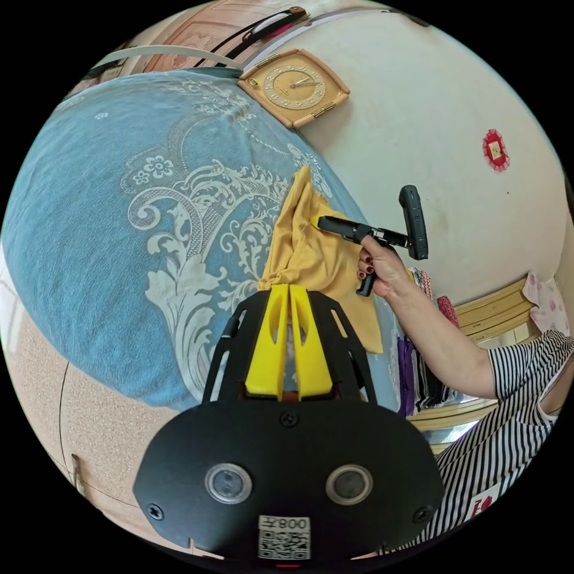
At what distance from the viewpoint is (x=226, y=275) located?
0.27 m

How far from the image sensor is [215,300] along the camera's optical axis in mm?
238

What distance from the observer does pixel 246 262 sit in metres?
0.30

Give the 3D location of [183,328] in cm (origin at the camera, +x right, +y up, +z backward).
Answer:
(-13.4, -4.6, -19.0)

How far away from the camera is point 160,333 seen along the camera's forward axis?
0.546 ft

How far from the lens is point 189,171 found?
251mm

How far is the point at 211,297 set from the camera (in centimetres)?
23.5

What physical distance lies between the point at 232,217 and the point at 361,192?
4.721 feet

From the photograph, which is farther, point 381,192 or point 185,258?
point 381,192

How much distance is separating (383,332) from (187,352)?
0.98 meters

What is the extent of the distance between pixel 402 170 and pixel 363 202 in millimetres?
478

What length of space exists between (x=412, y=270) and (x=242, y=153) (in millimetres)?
1812

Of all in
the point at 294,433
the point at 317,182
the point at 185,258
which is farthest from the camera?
the point at 317,182

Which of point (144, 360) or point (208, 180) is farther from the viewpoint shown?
point (208, 180)

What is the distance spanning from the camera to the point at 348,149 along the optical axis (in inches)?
39.54

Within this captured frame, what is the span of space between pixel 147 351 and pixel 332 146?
1594mm

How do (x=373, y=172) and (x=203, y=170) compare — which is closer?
(x=203, y=170)

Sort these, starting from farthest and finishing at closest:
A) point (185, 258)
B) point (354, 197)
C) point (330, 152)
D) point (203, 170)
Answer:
point (354, 197), point (330, 152), point (203, 170), point (185, 258)

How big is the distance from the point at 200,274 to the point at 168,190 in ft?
0.54

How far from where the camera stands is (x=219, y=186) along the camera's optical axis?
301mm

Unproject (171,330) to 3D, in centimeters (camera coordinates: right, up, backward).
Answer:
(-14.5, -4.8, -17.7)

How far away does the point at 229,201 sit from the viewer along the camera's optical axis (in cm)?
31.4

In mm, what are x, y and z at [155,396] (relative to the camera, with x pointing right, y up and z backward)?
(-171, -135, -151)
